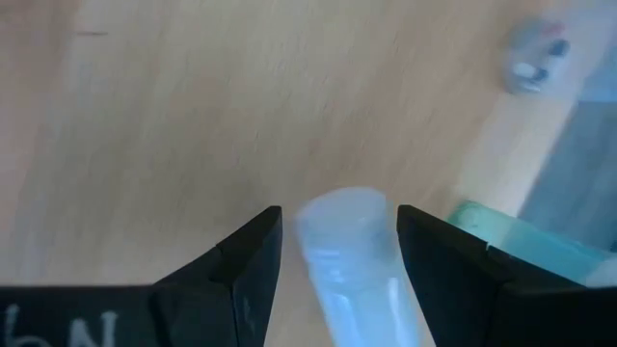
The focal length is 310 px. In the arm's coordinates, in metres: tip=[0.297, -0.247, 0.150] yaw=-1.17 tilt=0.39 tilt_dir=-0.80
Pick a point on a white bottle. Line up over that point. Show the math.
White bottle: pixel (348, 237)
Spot straight below the gripper: (323, 214)
Error right in the image: about 0.010 m
Error up in the image: about -0.010 m
Image right, in the arm's axes = (cos(yaw), sin(yaw)) = (cos(-1.17), sin(-1.17)) = (0.390, -0.921)
Image up, in the arm's axes = (-sin(yaw), cos(yaw)) = (0.921, 0.390)
Move = error right * image right + error up * image up = 0.010 * (0.390, -0.921) + (-0.010) * (0.921, 0.390) = (-0.005, -0.013) m
Goal = tip + move = (0.297, -0.247) + (-0.005, -0.013) = (0.292, -0.260) m
Length of the move = sqrt((-0.005)^2 + (-0.013)^2) = 0.014 m
Lined up before moving (within 0.02 m)? 0.014 < 0.02, so yes
